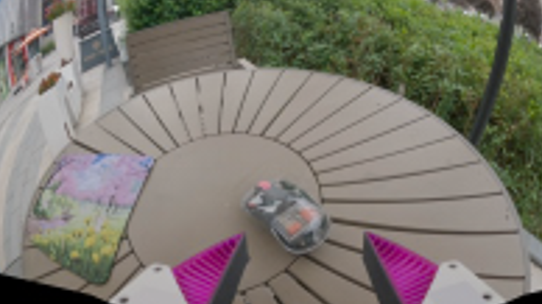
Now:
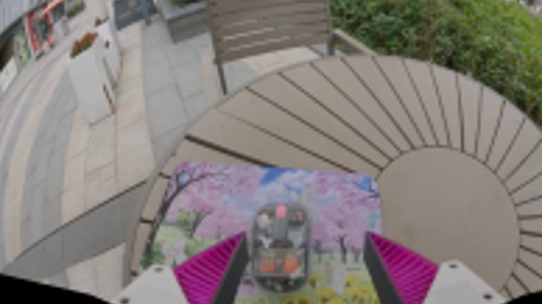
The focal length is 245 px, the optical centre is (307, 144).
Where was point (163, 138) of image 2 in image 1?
hidden
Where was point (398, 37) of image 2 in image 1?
[329, 63]
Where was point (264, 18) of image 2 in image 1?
[172, 54]
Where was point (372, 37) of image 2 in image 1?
[308, 67]
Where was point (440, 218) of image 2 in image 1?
[194, 190]
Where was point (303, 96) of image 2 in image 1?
[147, 108]
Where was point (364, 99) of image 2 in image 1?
[190, 104]
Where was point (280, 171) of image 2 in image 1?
[104, 157]
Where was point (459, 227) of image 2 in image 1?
[213, 200]
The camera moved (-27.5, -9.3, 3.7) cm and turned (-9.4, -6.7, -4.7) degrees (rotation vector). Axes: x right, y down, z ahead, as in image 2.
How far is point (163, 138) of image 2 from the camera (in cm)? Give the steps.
Same point in image 1: hidden, so can't triangulate
Estimated depth: about 138.4 cm
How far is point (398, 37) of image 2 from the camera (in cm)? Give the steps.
Same point in image 1: (329, 63)
Lens distortion: too large to triangulate
Estimated depth: about 186.6 cm
